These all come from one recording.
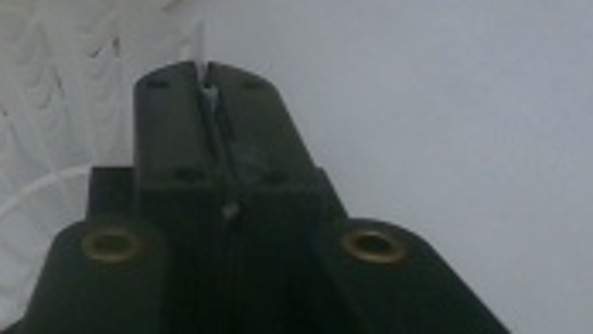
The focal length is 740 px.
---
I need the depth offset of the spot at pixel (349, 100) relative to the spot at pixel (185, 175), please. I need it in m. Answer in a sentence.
My estimate is 0.210 m.

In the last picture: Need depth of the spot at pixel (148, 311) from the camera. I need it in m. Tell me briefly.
Close to 0.064 m.

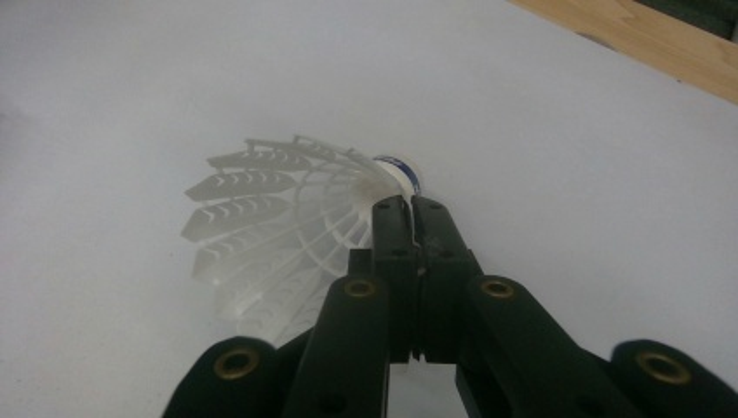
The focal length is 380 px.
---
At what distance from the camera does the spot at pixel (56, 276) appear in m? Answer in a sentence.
Its depth is about 0.149 m.

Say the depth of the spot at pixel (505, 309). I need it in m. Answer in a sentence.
It's 0.066 m away.

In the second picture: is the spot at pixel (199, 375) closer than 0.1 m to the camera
Yes

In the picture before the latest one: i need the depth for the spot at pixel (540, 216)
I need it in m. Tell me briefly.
0.290 m from the camera.

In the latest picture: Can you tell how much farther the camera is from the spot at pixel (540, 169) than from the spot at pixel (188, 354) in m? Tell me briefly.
Estimated 0.054 m.

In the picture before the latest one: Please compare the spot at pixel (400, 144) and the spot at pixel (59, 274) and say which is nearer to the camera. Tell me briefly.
The spot at pixel (59, 274), I think.

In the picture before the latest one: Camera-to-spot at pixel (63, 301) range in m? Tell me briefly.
0.063 m.

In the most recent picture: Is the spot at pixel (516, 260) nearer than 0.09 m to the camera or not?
No

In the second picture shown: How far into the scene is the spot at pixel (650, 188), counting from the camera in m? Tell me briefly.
Approximately 0.199 m.

